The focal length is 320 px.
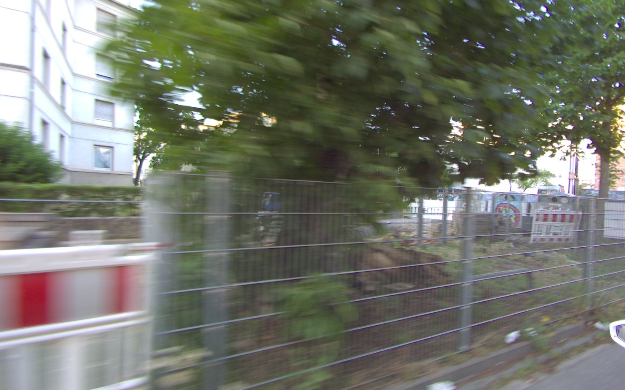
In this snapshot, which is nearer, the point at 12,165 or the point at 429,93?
the point at 429,93

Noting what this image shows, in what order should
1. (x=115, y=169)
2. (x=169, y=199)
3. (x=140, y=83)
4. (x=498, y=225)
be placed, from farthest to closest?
1. (x=115, y=169)
2. (x=498, y=225)
3. (x=140, y=83)
4. (x=169, y=199)

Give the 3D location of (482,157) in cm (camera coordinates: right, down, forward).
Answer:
(155, -35, 295)

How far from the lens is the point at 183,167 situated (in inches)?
83.9

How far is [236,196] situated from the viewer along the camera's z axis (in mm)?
2137

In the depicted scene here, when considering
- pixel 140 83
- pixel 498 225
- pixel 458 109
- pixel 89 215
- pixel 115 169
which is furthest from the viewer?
pixel 115 169

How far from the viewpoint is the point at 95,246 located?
262 inches

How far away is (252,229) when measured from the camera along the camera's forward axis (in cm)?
206

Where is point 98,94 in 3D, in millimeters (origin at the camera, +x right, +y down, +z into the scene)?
(-1459, -665, 2157)

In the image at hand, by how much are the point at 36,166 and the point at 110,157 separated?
654 inches

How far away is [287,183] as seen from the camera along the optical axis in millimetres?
2210

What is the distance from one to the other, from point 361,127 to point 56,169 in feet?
31.4

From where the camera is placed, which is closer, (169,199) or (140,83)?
(169,199)

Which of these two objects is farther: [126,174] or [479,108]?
[126,174]

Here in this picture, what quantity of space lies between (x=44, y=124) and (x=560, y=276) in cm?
2027

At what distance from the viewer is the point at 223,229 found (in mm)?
2084

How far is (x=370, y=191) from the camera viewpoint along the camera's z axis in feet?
6.98

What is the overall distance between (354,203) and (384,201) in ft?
0.71

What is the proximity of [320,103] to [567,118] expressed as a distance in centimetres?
829

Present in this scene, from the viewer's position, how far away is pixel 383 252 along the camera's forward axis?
4350 millimetres

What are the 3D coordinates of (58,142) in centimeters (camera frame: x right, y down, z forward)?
(-1506, -308, 1884)

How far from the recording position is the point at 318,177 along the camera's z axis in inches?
118

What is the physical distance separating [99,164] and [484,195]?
2592 cm
